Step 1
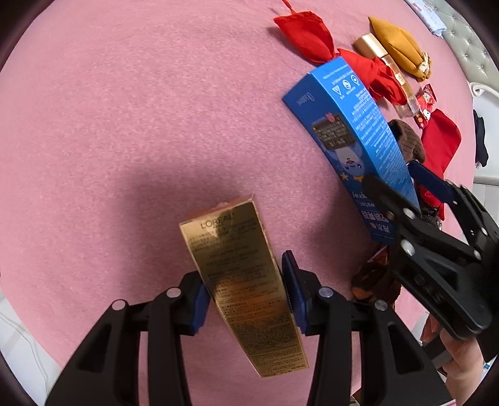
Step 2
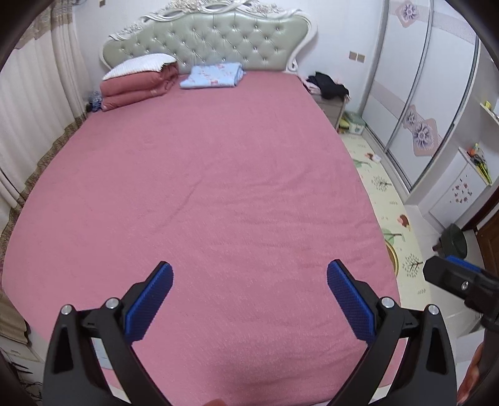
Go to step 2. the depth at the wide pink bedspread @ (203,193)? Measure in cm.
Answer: 60.4 centimeters
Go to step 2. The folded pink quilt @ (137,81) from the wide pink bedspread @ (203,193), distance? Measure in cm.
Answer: 121.8 centimeters
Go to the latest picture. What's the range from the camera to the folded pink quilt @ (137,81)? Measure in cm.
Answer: 101.5 centimeters
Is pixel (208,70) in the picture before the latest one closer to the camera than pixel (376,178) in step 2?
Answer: yep
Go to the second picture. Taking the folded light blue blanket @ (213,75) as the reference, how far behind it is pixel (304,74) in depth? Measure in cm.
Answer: 28.9 centimeters
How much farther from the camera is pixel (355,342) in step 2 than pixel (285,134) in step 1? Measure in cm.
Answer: 21.1 centimeters
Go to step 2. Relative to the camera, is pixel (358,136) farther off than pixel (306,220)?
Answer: yep
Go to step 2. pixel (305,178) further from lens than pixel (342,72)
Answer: nope
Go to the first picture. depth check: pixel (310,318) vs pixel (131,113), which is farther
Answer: pixel (131,113)
